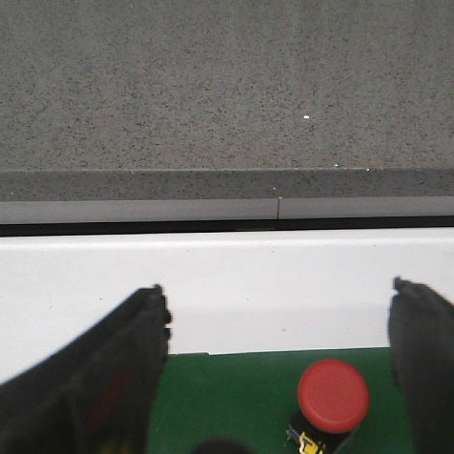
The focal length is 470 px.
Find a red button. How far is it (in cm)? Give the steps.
Position in the image: (332, 390)
Edges: (307, 369), (359, 422)
Size in the image = sqrt((359 - 307)^2 + (422 - 369)^2) = 74 px
Real size: about 4.1 cm
Depth = focal length * real size / size in the image = 470 * 4.1 / 74 = 26.0 cm
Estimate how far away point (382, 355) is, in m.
0.341
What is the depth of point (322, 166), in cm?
43.6
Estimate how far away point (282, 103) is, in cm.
50.0
